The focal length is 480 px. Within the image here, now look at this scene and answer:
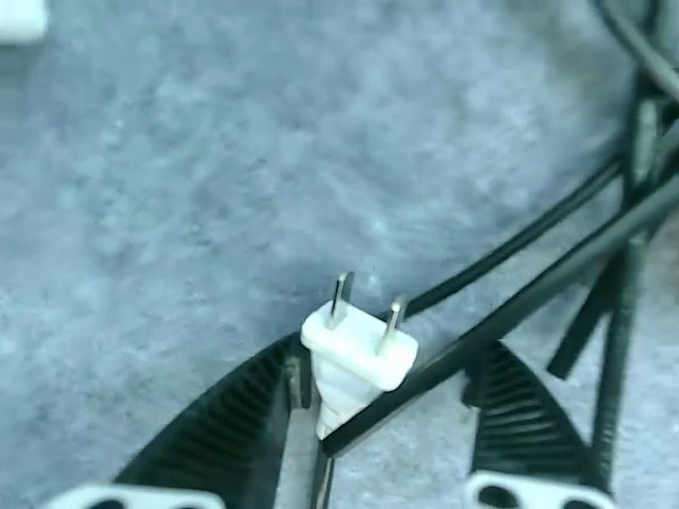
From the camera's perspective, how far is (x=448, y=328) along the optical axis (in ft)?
0.388

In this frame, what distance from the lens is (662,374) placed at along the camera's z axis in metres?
0.126

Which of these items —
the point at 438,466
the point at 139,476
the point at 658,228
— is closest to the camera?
the point at 139,476

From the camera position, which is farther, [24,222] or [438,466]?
[438,466]

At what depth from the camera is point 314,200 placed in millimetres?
103

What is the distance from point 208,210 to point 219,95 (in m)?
0.024

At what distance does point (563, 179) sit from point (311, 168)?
5.4cm

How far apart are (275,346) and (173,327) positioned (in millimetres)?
26

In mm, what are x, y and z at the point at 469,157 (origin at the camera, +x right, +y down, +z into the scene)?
(24, -20, 100)

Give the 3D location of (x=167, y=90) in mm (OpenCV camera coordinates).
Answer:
(-36, -32, 93)

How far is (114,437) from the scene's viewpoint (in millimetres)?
131

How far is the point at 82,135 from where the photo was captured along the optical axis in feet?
0.316

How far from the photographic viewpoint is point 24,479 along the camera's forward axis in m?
0.137

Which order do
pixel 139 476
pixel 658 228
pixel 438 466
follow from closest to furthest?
pixel 139 476, pixel 658 228, pixel 438 466

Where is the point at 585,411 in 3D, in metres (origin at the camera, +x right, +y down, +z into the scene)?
(0.064, 0.043, 0.131)

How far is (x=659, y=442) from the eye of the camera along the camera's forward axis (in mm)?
137

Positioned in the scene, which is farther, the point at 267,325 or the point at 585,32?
the point at 267,325

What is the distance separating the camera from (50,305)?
4.44 inches

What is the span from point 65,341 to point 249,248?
0.053 m

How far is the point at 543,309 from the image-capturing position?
11.6 cm

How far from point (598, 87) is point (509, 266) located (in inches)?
1.62

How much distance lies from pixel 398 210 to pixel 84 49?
0.224 feet
